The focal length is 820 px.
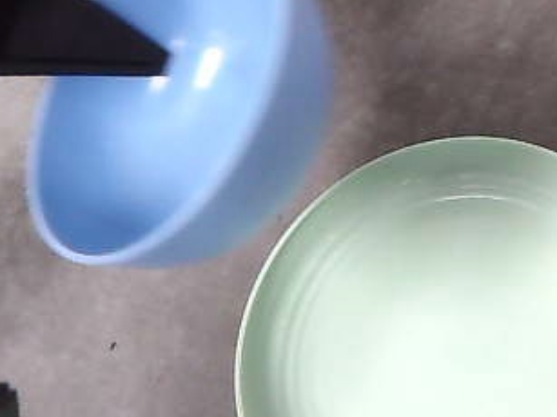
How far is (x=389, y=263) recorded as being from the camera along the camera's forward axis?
0.40 m

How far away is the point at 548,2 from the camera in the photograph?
0.43 metres

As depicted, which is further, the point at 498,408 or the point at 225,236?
the point at 498,408

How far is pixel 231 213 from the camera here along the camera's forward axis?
0.29 meters

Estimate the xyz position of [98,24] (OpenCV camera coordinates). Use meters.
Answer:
(-0.077, -0.079, 0.356)

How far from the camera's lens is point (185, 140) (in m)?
0.38

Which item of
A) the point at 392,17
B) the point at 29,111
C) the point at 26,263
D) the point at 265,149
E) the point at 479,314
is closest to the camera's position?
the point at 265,149

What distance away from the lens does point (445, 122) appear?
42.9 cm

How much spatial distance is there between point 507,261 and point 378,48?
0.536ft

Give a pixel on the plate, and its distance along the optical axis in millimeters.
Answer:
(450,359), 363 millimeters

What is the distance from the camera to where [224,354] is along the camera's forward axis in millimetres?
431

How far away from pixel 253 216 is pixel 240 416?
123 mm

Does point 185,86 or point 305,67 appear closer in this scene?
point 305,67

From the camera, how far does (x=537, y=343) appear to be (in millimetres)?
351

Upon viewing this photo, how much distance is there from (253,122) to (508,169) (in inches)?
6.33

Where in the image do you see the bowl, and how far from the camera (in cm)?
[180,87], 37.9 cm

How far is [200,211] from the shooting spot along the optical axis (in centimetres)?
27.8

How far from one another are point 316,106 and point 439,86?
163 mm

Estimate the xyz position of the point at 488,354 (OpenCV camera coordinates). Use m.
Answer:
(0.093, 0.065, 0.357)
